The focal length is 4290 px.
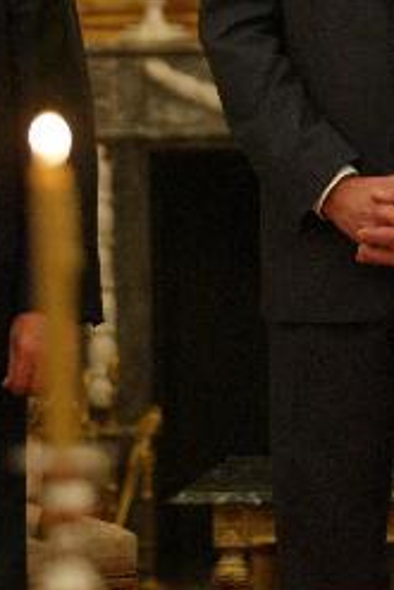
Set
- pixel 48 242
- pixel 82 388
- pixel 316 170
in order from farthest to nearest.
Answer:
pixel 82 388, pixel 316 170, pixel 48 242

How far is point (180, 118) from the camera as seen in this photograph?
29.8 ft

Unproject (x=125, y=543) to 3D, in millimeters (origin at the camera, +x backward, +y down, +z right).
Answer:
(-6934, 400, -116)

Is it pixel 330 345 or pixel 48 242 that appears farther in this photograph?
pixel 330 345

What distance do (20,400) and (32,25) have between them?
1.56ft

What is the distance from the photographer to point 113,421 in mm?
9069

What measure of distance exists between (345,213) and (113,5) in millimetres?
4260

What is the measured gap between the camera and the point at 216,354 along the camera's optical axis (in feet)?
31.4

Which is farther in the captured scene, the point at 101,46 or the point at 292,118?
the point at 101,46

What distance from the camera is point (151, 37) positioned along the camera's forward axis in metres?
9.08

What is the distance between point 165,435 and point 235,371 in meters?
0.28

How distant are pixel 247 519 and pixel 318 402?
282 cm

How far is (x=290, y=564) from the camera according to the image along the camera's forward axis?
16.9 ft

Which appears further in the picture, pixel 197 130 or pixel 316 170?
pixel 197 130

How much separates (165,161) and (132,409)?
67cm

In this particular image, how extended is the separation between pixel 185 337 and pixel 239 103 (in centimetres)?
438

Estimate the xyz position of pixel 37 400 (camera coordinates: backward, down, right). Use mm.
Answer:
(-8301, 203, -309)

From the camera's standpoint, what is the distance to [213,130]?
9084 millimetres

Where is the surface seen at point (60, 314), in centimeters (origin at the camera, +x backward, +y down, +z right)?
(-238, 1, -8)

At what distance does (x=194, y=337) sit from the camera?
9571 millimetres

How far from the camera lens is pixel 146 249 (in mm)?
9190

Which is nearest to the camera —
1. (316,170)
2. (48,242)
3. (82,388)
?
(48,242)

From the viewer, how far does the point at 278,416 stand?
5.15 meters
